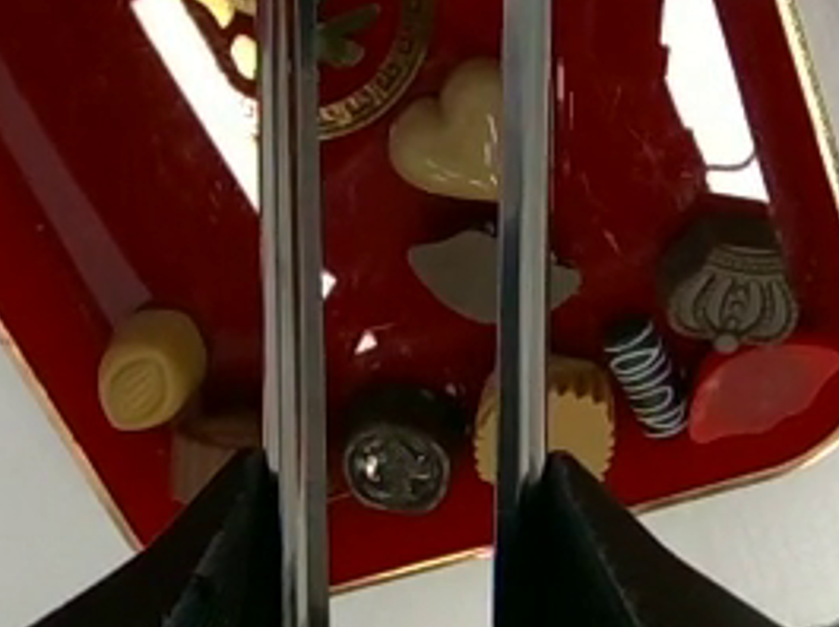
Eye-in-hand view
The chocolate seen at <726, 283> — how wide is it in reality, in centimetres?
2.3 cm
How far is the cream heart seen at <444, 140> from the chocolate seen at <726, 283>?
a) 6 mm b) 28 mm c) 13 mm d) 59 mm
d
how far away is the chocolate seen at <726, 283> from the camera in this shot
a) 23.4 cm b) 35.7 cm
a
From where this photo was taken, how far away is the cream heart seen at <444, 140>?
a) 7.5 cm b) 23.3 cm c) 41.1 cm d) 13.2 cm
b
